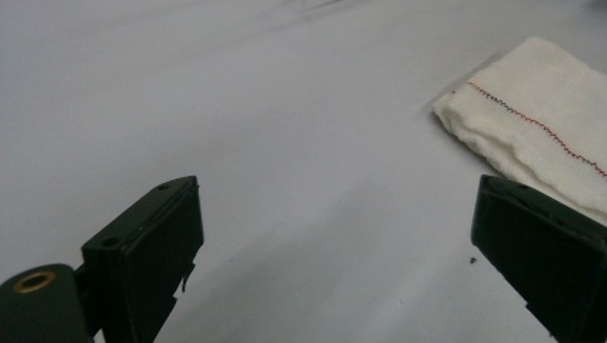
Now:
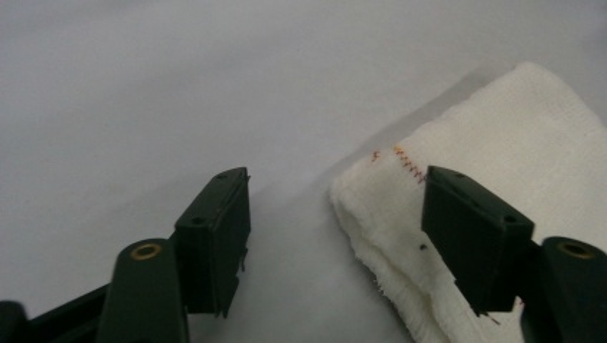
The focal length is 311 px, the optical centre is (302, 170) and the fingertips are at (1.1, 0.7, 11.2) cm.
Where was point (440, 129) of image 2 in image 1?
[490, 72]
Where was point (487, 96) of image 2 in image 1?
[513, 56]
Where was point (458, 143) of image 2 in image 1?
[504, 77]
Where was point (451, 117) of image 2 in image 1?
[495, 65]
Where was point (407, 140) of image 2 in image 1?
[472, 80]
